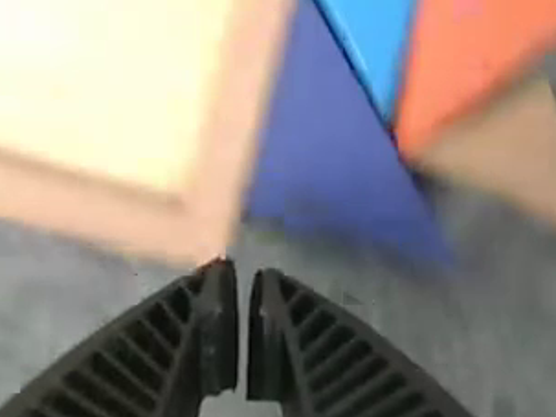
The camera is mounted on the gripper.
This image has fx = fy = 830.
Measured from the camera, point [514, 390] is 190 millimeters away.
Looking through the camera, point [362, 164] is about 173 millimeters away.
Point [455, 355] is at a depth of 186 millimeters.
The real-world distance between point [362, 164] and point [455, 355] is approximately 49 millimeters.
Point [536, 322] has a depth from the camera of 189 millimeters.
